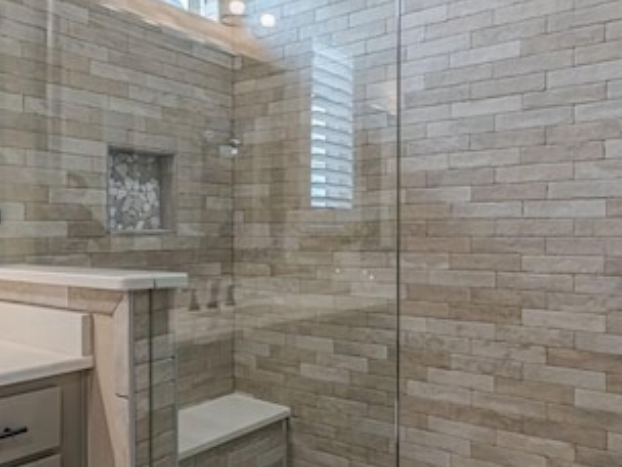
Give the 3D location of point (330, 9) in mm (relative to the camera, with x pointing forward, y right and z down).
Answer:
(2422, 74, -879)

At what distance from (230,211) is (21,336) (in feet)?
3.23

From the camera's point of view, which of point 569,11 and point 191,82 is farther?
point 191,82

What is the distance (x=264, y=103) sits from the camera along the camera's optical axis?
8.25 ft

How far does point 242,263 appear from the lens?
97.9 inches

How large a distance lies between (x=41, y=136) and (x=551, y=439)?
6.87 feet

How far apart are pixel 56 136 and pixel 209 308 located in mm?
855

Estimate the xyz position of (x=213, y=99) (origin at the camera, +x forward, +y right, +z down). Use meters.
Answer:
(2.56, -0.41, -0.56)

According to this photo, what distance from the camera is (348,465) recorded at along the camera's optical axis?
224 centimetres

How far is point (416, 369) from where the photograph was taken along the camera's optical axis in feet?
8.03

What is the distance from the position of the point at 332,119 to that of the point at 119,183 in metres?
0.87

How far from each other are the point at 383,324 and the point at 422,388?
360mm

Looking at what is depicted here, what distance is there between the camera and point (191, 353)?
2.15 metres

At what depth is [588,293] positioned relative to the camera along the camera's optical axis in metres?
2.08

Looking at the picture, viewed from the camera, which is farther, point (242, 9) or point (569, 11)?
point (242, 9)

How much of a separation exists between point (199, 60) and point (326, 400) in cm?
146

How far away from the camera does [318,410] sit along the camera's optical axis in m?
2.29

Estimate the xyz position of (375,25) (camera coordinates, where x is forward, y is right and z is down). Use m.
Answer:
(2.36, 0.24, -0.79)

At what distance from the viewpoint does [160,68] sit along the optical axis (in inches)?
97.8

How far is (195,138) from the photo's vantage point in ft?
8.28
